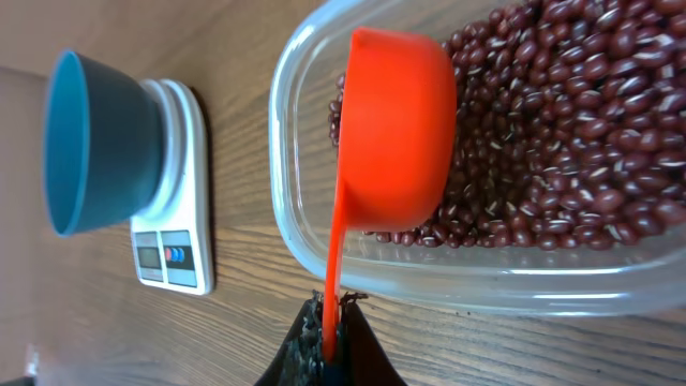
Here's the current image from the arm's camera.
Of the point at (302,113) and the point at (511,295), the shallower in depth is the point at (511,295).
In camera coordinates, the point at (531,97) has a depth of 12.8 cm.
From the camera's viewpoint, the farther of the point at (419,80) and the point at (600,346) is the point at (600,346).
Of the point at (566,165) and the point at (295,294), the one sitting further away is the point at (295,294).
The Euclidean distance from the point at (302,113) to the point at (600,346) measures 16.1 cm.
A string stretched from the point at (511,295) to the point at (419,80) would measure 6.4 cm.
